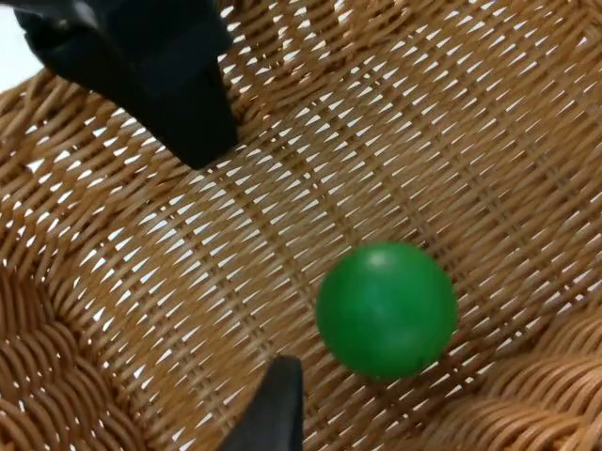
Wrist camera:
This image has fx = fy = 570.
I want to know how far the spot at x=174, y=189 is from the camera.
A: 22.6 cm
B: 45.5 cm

A

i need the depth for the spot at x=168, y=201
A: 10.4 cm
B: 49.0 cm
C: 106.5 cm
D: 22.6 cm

D

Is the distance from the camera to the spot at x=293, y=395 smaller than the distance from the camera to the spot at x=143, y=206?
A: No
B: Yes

B

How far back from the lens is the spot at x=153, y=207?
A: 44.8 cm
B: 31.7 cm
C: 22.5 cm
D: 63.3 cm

C

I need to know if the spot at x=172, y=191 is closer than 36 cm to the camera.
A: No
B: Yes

B

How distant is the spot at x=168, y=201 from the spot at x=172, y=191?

0.4 cm.

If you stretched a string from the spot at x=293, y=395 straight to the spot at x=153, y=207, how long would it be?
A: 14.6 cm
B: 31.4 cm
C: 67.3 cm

A

